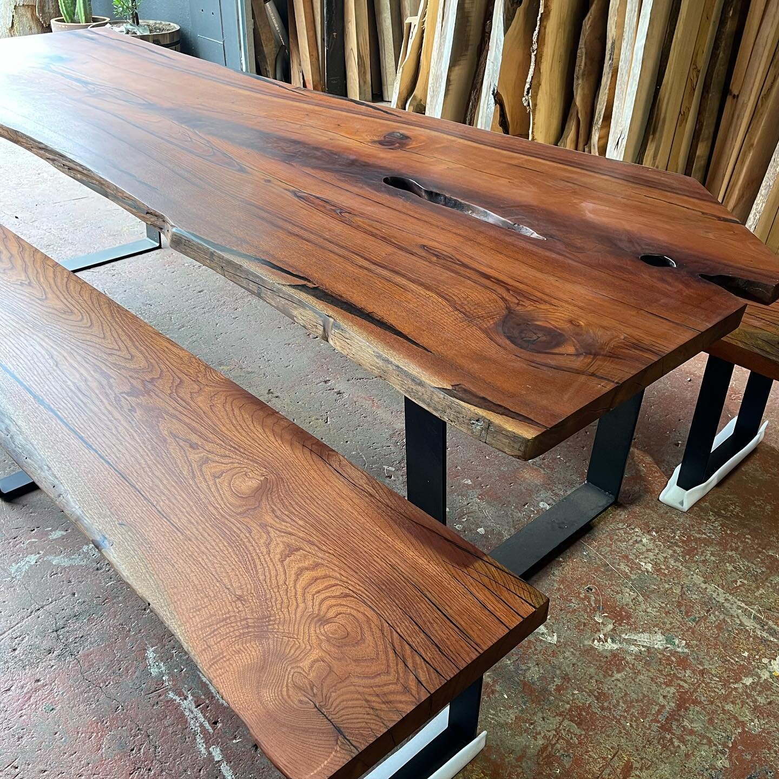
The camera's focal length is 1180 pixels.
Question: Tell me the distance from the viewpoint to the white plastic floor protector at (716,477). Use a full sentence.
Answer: From the viewpoint of this photo, the white plastic floor protector at (716,477) is 2.96 metres away.

